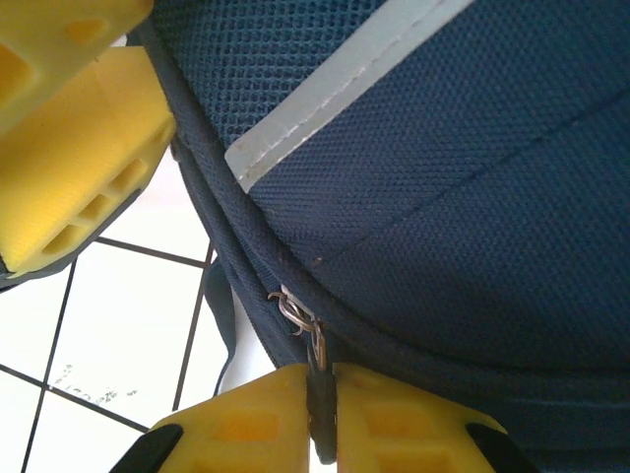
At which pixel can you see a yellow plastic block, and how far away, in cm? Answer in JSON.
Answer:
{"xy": [69, 148], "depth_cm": 8.4}

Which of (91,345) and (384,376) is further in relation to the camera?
(91,345)

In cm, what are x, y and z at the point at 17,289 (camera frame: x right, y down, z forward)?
(-20.7, 3.4, 26.8)

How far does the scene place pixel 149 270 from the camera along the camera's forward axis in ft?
0.77

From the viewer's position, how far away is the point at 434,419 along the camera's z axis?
2.56 inches

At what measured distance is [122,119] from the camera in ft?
0.28

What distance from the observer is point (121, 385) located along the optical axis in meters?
0.23

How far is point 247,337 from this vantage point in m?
0.21

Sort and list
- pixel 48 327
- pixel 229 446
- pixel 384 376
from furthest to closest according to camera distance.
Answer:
pixel 48 327 > pixel 384 376 > pixel 229 446

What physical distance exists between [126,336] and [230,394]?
0.19m

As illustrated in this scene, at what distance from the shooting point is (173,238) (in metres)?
0.23

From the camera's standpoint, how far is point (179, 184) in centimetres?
23.4

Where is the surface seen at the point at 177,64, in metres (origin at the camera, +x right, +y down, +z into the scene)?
(-0.027, -0.035, 0.077)

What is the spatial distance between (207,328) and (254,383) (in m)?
0.15

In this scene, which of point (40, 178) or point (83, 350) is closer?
point (40, 178)

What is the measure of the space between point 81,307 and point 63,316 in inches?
0.66

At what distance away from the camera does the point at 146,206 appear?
240mm

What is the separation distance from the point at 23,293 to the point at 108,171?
242 millimetres

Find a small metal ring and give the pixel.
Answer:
[296, 315]
